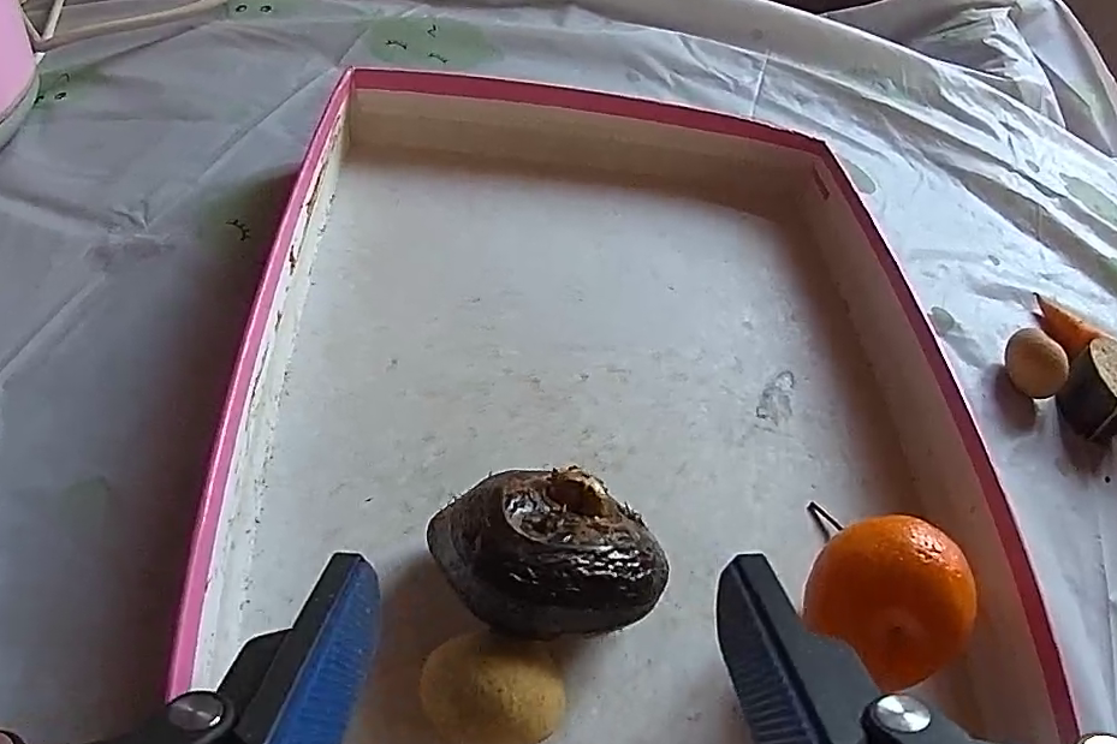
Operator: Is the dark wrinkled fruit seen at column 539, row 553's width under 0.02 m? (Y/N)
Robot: N.
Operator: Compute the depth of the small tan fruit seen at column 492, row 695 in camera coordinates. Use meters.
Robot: 0.124 m.
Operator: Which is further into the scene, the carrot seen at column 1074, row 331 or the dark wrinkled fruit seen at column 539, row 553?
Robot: The carrot.
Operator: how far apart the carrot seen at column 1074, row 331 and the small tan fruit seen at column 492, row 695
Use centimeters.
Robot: 29.2 cm.
